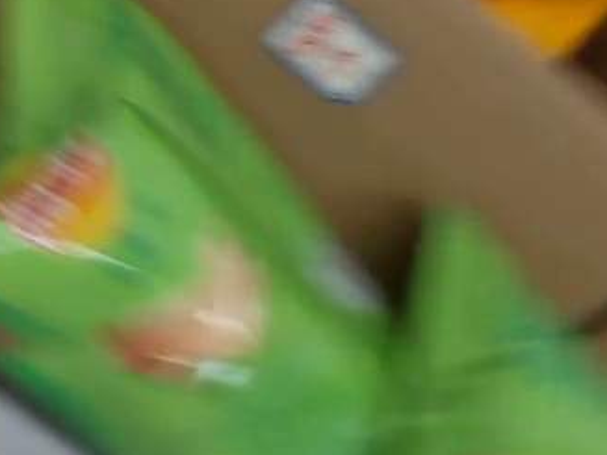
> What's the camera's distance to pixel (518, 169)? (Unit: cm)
That's 39.6 cm.
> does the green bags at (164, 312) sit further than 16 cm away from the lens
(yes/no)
Yes
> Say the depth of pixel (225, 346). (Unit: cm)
Estimated at 30.0 cm.
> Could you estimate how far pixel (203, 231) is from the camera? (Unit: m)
0.294 m.
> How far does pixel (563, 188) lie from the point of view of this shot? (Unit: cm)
Looks like 40.1 cm.
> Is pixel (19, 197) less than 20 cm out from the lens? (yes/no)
No
